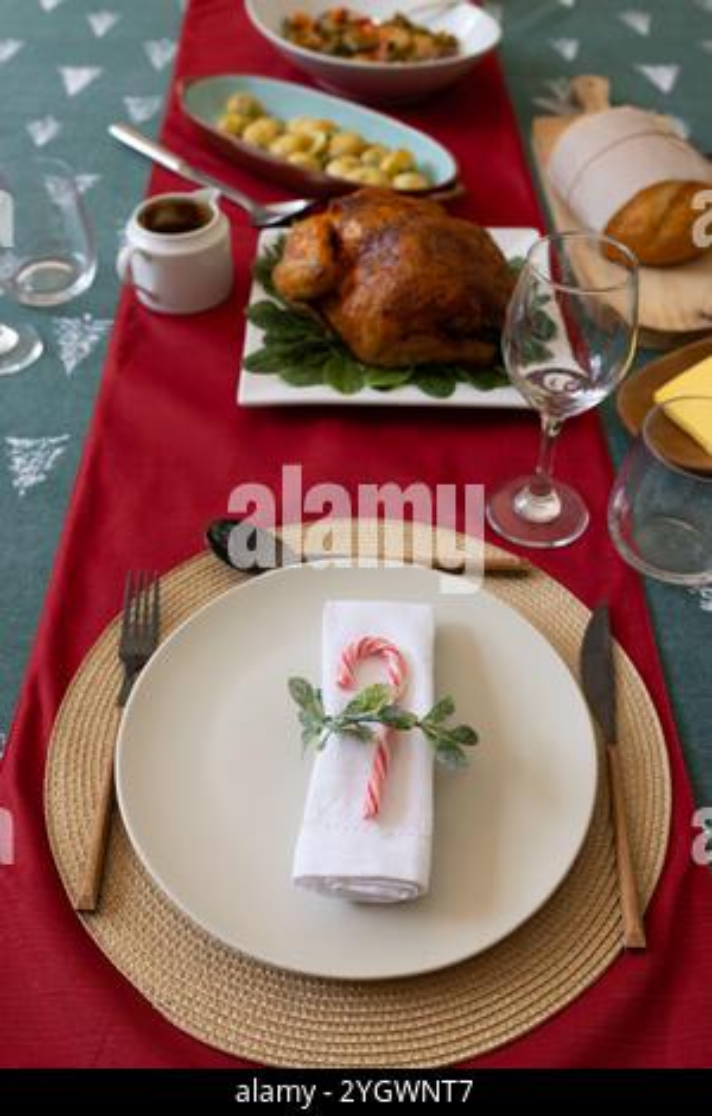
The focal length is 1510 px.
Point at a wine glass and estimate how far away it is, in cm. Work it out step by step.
Pixel: (563, 366)
Opposite edges: (530, 544), (589, 233)
Apparent size = sqrt((589 - 530)**2 + (544 - 233)**2) = 317 px
Physical size ~ 21.0 cm
Distance = focal length * physical size / apparent size = 1510 * 21.0 / 317 = 100.0 cm
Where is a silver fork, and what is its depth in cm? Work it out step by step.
Pixel: (134, 663)
Opposite edges: (84, 910), (148, 573)
Apparent size = sqrt((148 - 84)**2 + (910 - 573)**2) = 343 px
Physical size ~ 21.4 cm
Distance = focal length * physical size / apparent size = 1510 * 21.4 / 343 = 94.2 cm
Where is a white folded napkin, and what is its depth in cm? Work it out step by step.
Pixel: (350, 761)
Opposite edges: (361, 901), (383, 601)
Apparent size = sqrt((383 - 361)**2 + (901 - 601)**2) = 301 px
Physical size ~ 15.9 cm
Distance = focal length * physical size / apparent size = 1510 * 15.9 / 301 = 79.8 cm
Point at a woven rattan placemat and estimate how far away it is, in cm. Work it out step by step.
Pixel: (354, 1007)
Opposite edges: (60, 874), (653, 889)
Apparent size = sqrt((653 - 60)**2 + (889 - 874)**2) = 593 px
Physical size ~ 31.4 cm
Distance = focal length * physical size / apparent size = 1510 * 31.4 / 593 = 80.0 cm
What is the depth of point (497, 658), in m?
0.905
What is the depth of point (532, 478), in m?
1.069
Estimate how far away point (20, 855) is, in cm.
84.3
